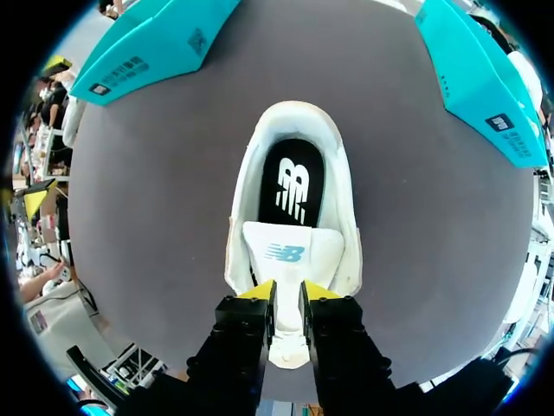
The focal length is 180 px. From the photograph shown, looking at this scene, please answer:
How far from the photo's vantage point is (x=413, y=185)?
20.0cm

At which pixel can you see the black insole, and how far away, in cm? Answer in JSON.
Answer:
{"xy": [293, 182], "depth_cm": 16.5}

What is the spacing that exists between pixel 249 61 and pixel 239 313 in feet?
0.984

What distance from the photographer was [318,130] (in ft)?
0.325

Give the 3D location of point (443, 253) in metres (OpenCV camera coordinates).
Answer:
(0.241, 0.063, 0.205)

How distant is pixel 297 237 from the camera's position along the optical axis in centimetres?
11.0

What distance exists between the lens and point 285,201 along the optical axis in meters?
0.168

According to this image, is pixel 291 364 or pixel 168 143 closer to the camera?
pixel 291 364

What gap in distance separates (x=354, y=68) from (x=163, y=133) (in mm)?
303

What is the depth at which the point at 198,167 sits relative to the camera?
0.703ft

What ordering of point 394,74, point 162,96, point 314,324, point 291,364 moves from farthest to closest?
point 162,96
point 394,74
point 291,364
point 314,324

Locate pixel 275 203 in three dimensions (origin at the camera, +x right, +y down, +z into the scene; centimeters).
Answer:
(-1.3, -0.9, 16.9)

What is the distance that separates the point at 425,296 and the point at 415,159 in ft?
0.708

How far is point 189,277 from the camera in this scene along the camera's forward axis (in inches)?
9.03

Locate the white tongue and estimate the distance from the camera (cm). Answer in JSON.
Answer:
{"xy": [286, 251], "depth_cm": 11.2}

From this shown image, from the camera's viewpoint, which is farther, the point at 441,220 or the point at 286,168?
the point at 441,220

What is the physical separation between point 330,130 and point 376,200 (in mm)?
140

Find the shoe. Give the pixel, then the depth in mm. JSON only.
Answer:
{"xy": [247, 199], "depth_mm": 136}

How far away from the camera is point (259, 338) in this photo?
0.199ft

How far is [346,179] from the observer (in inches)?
4.74
